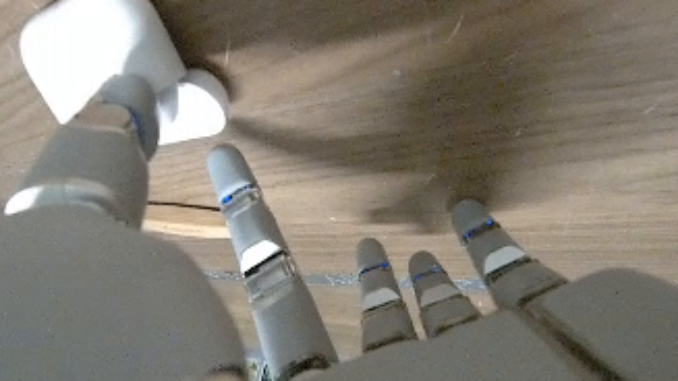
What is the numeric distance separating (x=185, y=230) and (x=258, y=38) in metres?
0.156

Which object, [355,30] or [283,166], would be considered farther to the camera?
[283,166]

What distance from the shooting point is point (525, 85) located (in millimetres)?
139

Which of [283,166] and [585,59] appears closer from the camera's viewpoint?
[585,59]

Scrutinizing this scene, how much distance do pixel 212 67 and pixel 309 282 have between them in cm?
20.3

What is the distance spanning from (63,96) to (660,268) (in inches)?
9.82

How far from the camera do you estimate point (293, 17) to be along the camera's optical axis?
0.139m

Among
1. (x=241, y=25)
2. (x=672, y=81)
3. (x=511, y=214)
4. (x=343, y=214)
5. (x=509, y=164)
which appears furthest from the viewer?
(x=343, y=214)

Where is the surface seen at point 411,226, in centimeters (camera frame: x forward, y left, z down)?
(22.7, -3.5, 1.7)

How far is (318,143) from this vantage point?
188mm

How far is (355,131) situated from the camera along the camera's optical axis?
175 mm

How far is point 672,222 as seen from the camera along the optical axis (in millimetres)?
175

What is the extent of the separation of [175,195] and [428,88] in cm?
17.2

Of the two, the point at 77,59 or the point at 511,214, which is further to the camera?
the point at 511,214

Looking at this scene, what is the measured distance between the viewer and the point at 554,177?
6.69 inches

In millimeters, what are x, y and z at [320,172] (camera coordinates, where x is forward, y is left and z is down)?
(206, 9, -6)

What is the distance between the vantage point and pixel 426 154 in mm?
177

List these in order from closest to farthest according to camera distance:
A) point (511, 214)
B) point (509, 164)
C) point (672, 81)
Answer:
point (672, 81) → point (509, 164) → point (511, 214)

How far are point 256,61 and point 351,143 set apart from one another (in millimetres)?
47

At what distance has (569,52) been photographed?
127 millimetres

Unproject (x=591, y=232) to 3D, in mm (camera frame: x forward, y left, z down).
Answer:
(193, -105, 17)

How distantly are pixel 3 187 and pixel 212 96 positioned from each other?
0.867 feet

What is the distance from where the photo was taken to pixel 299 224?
256 mm
